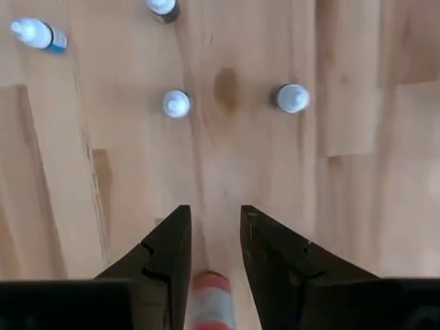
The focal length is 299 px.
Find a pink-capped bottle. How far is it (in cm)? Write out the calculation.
Location: (211, 298)
Edges: (192, 300), (233, 300)
Size in the image = 233 - 192 = 41 px
Physical size ≈ 3.2 cm
Depth = focal length * physical size / size in the image = 299 * 3.2 / 41 = 23.3 cm
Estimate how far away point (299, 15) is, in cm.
20.8
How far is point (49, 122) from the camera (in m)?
0.24
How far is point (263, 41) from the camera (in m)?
0.21
